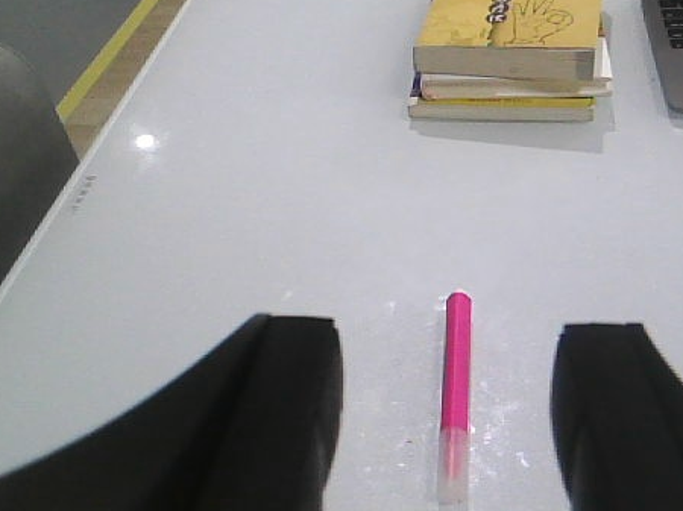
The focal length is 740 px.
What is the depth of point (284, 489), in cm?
8.1
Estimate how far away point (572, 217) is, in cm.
53.3
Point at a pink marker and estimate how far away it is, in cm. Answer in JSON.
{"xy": [453, 481], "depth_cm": 38.7}
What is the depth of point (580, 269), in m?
0.496
